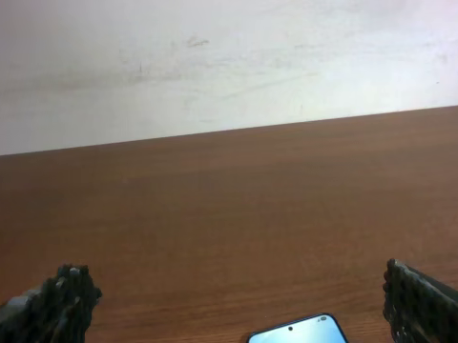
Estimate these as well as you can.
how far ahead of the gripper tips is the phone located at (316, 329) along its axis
9.4 cm
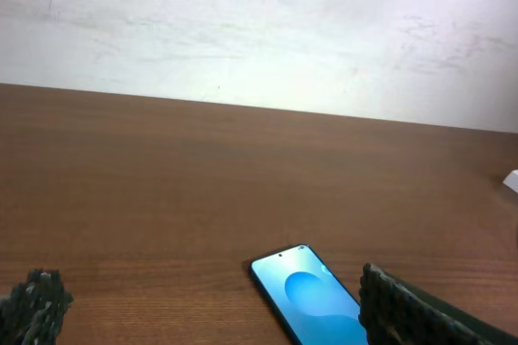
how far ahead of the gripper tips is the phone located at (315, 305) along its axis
12.8 cm
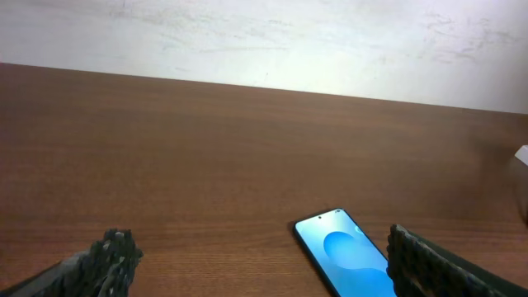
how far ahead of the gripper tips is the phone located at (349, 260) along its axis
12.8 cm
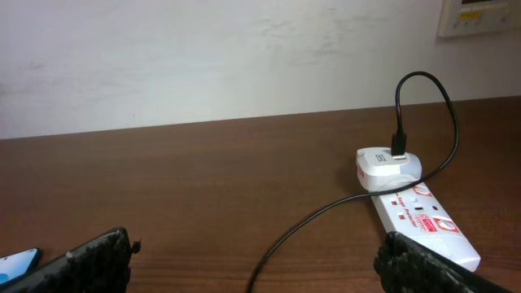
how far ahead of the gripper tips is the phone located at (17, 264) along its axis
14.9 cm
